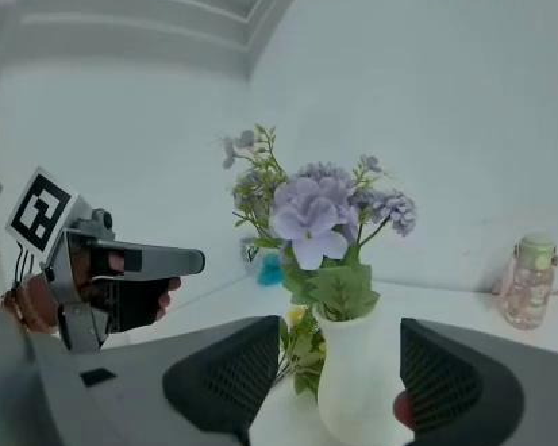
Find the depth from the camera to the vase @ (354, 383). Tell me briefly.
Measured from the camera, the vase @ (354, 383) is 16 centimetres away.

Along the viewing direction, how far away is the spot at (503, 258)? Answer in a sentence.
The spot at (503, 258) has a depth from the camera of 28 centimetres.

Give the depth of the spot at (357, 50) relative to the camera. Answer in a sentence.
The spot at (357, 50) appears at a camera distance of 45 centimetres.

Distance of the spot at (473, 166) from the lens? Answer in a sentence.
From the lens, the spot at (473, 166) is about 31 centimetres away.

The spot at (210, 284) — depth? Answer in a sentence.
The camera is separated from the spot at (210, 284) by 74 centimetres.

